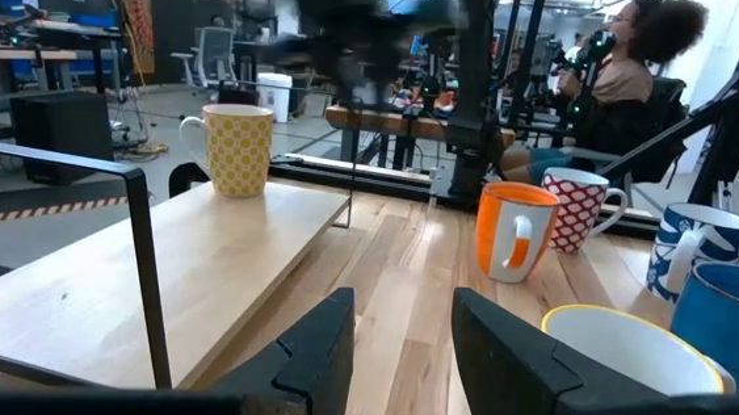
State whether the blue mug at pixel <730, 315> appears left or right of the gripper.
right

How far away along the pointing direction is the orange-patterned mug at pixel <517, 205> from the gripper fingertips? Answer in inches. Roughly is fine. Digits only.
13

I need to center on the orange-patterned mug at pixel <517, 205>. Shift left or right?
right

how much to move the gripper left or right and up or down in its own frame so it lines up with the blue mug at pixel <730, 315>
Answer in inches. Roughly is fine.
10 right / 4 down

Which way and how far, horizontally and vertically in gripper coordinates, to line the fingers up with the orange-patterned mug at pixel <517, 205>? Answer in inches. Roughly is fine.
6 right / 3 down

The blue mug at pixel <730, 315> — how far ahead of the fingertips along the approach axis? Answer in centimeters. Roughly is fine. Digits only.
17

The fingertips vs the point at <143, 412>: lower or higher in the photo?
higher

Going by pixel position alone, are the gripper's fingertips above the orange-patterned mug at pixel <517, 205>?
no

